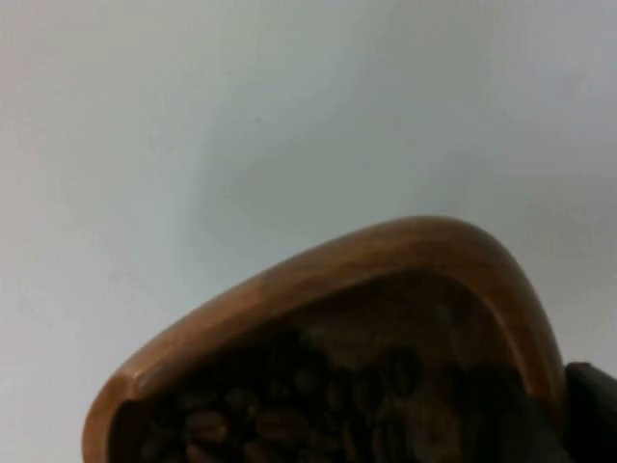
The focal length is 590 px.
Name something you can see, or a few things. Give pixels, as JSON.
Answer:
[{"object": "cup", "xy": [386, 260]}]

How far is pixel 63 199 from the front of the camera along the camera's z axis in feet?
0.760

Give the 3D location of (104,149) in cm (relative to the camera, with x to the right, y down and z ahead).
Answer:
(-7.9, -3.9, 23.0)

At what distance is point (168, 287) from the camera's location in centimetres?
23.0

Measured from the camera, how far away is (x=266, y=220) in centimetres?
22.6

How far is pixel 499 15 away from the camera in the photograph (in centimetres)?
21.8

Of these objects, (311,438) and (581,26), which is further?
(581,26)

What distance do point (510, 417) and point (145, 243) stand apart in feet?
0.553

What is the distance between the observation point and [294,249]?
8.90 inches

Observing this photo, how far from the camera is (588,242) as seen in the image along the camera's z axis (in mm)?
218

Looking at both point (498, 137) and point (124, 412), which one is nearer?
point (124, 412)

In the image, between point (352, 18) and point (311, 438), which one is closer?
point (311, 438)

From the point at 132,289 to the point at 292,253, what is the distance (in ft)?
0.212

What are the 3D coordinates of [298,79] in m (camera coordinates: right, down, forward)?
(-0.003, -0.064, 0.224)

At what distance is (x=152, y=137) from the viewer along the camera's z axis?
22.8 cm

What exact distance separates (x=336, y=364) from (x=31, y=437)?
0.161m

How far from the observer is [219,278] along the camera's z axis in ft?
0.750

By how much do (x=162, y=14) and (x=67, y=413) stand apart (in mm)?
160
